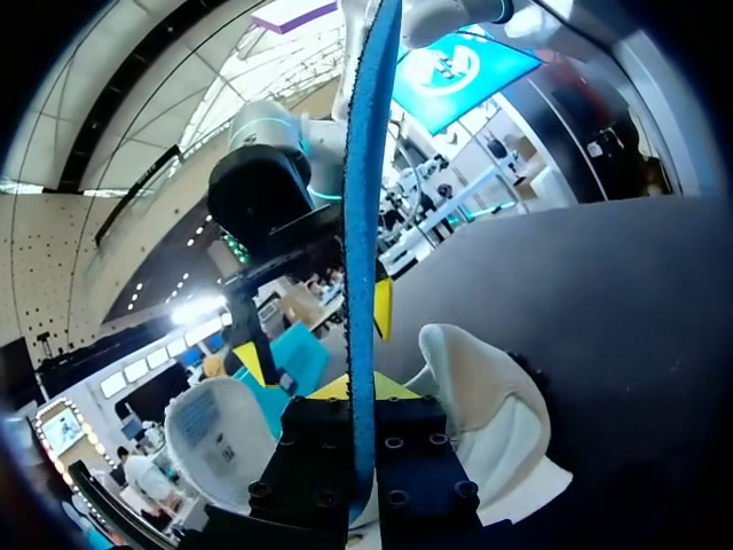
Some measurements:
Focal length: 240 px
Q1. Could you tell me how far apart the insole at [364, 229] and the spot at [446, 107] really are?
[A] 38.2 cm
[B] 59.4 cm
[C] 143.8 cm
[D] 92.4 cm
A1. [C]

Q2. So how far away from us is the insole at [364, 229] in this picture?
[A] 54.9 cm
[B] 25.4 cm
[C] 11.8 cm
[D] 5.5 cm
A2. [D]

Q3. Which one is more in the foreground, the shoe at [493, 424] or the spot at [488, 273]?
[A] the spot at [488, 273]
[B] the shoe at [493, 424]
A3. [B]

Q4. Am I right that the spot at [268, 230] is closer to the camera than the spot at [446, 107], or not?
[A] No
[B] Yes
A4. [B]

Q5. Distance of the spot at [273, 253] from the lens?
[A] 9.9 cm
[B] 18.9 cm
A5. [B]

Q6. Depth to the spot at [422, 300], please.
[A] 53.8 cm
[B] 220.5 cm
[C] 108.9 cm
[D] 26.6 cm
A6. [A]

